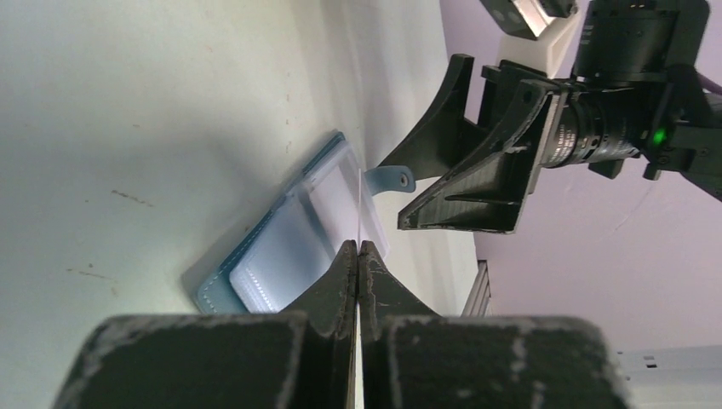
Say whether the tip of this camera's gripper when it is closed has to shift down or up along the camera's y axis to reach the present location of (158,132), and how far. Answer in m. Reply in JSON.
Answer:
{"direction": "up", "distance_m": 0.046}

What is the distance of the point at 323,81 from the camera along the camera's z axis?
25.4 cm

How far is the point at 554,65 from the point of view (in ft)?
0.78

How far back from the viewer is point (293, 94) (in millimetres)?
222

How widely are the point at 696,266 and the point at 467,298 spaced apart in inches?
15.13

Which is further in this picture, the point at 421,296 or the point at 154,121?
the point at 421,296

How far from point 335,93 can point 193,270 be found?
16.8 cm

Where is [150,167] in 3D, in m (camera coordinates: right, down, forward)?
(-0.081, -0.014, 0.138)

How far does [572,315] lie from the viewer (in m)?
0.70

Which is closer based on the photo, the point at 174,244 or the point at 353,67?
the point at 174,244

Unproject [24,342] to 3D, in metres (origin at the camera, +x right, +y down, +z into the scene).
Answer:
(-0.094, 0.038, 0.101)

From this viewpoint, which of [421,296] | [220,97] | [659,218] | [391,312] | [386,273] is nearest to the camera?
[391,312]

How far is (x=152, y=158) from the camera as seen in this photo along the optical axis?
5.47 inches

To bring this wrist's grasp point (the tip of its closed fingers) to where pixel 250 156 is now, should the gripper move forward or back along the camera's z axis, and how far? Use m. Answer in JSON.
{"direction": "forward", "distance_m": 0.036}

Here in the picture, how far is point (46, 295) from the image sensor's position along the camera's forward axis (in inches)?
4.18

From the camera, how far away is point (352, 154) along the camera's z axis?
9.80 inches

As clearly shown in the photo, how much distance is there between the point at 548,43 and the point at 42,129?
0.858ft

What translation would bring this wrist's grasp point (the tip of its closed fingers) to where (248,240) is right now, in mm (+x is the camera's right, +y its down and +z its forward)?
(-51, -2, 19)

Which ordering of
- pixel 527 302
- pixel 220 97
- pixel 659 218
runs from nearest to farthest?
pixel 220 97, pixel 659 218, pixel 527 302

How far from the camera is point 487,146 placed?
0.23 meters

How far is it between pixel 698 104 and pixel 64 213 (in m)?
0.35

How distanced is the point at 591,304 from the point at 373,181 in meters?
0.61

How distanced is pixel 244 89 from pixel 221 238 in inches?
3.04

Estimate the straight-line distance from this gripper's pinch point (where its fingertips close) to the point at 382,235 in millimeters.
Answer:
135

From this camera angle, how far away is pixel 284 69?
216mm

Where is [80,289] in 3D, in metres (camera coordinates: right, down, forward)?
(-0.089, 0.026, 0.114)

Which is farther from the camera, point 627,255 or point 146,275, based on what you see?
point 627,255
